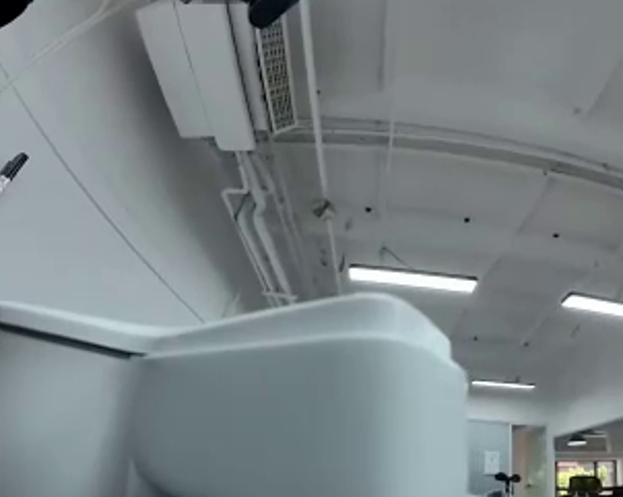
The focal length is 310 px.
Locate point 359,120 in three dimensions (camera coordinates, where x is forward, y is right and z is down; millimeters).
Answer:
(2191, 314, -905)

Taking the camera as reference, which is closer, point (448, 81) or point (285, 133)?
point (448, 81)

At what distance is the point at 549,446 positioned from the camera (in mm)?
3775

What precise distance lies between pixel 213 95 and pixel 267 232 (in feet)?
3.397

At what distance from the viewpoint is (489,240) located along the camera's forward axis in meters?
2.872

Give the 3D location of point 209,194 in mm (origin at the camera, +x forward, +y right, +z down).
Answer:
(2721, -863, -467)

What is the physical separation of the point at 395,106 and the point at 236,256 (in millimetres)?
2022

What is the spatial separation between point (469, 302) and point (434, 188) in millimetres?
2058

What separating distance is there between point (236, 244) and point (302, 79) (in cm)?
168.8

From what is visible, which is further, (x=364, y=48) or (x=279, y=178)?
(x=279, y=178)

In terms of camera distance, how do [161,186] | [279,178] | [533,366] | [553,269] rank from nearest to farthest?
[161,186] → [279,178] → [553,269] → [533,366]

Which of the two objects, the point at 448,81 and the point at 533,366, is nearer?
the point at 448,81

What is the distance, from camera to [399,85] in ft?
6.344

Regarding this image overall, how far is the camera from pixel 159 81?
1.700 metres

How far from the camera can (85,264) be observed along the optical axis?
1517 mm

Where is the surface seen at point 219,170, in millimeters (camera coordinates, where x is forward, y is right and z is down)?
(2773, -790, -685)

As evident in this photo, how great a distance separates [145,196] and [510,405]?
20.695ft

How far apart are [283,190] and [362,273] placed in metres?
0.915

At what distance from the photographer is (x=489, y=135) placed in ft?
6.348

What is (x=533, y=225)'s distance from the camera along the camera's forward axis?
8.371ft

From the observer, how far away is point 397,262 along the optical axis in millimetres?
3550

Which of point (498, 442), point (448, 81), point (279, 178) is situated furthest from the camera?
point (498, 442)

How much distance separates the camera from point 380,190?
2749 millimetres
